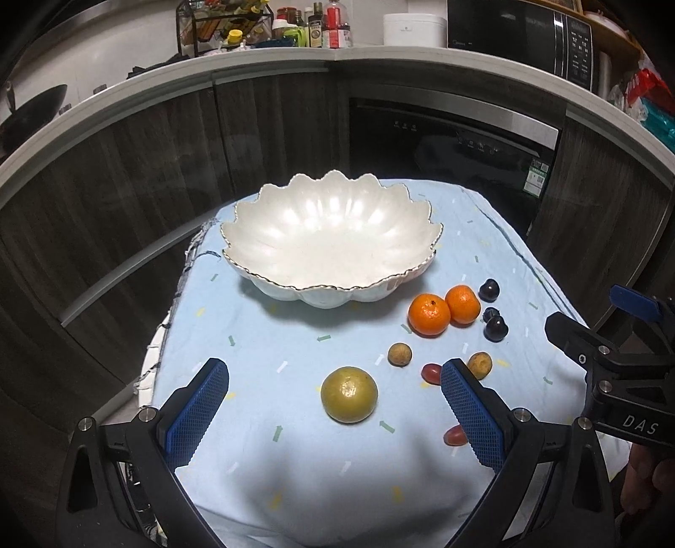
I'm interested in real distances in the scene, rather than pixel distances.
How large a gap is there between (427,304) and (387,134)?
0.584m

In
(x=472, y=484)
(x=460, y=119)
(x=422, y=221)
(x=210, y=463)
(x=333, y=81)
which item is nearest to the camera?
(x=472, y=484)

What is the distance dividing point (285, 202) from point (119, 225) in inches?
15.39

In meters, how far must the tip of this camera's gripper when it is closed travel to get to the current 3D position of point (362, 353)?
0.133

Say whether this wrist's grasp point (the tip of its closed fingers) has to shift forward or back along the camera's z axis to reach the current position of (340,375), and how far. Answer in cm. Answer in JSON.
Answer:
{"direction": "forward", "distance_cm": 6.6}

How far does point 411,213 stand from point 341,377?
0.268 meters

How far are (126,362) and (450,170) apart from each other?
3.434 ft

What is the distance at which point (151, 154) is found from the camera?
391 mm

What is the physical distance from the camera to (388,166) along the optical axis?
69.6 cm

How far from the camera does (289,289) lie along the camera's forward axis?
0.240m

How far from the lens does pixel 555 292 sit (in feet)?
0.933

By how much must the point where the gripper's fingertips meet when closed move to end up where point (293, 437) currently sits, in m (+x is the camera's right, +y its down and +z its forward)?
(-0.034, 0.095, 0.064)

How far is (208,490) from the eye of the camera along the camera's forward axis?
0.500ft

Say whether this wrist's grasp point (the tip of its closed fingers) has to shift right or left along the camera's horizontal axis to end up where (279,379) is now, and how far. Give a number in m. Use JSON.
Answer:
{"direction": "left", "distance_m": 0.051}

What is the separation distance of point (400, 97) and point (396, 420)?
696 millimetres

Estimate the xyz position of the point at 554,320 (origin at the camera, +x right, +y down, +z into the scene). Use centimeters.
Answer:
(12.9, 2.0, 10.9)

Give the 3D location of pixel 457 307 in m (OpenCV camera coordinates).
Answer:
(0.134, 0.023, 0.254)

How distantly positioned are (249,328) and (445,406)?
22.2 centimetres

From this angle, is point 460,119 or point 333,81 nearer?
point 460,119

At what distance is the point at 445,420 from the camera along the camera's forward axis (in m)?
0.197

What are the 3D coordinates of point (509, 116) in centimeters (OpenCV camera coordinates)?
(37.5, -36.2, 36.1)

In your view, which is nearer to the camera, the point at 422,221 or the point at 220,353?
the point at 220,353

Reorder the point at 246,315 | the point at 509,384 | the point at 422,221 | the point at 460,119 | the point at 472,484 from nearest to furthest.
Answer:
the point at 472,484 → the point at 509,384 → the point at 246,315 → the point at 422,221 → the point at 460,119

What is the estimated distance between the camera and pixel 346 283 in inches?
12.51

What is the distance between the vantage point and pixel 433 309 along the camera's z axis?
250 millimetres

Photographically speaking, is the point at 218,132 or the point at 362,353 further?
the point at 218,132

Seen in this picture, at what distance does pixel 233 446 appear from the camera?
18.6 cm
